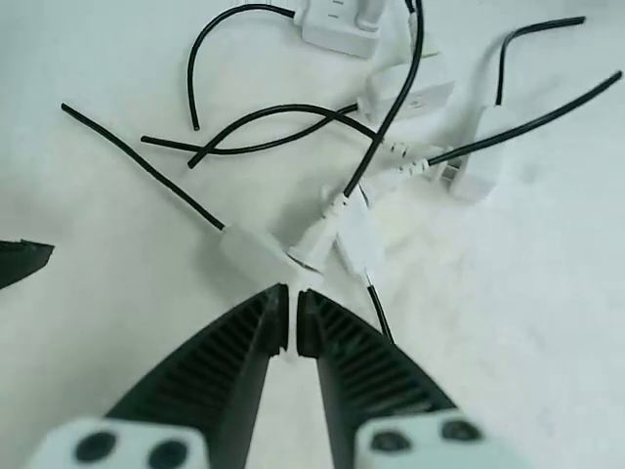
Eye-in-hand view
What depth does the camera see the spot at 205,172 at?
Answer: Approximately 10.0 in.
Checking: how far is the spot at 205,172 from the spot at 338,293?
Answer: Approximately 4.1 in.
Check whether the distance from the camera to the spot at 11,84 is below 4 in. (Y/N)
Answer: N.
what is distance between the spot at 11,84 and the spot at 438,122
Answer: Approximately 10.3 in.
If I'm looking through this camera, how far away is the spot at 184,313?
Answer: Approximately 9.0 in.
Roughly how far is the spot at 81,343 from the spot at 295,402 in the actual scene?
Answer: Approximately 4.4 in.
